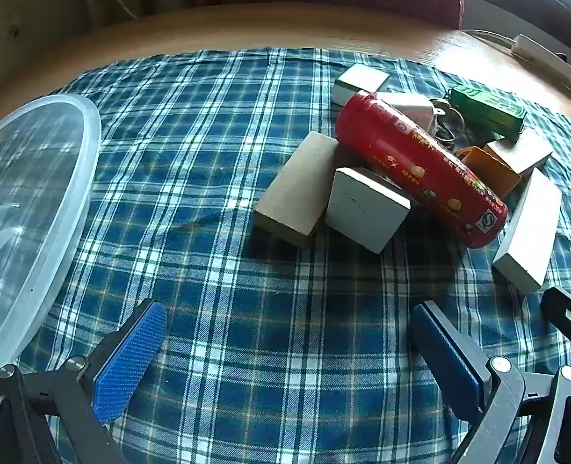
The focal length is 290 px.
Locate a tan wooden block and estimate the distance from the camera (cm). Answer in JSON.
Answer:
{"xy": [297, 188], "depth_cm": 13.7}

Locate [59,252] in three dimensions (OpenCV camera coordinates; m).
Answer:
(-0.101, 0.011, 0.100)

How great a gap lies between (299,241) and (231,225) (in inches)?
1.44

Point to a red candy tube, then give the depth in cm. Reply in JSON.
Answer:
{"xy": [421, 172], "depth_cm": 11.3}

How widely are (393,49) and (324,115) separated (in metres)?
0.172

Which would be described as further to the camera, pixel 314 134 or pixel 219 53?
pixel 219 53

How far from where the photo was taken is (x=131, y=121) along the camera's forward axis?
18.9 centimetres

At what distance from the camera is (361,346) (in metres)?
0.113

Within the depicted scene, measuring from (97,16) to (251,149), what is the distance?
705mm

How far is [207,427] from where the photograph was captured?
9.4cm

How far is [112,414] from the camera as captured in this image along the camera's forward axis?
0.059m

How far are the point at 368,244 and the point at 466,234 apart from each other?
48 millimetres

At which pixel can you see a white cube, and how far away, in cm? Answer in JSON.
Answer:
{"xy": [365, 212], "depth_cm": 11.7}

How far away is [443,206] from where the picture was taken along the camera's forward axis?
0.376ft

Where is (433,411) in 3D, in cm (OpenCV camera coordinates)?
(6.3, 7.9, 9.5)

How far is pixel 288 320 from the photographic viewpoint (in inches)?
4.70

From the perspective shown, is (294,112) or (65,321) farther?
(294,112)

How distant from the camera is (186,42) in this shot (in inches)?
10.21

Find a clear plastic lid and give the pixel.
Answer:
(2,237)

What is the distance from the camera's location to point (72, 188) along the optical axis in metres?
0.114

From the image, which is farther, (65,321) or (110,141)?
(110,141)
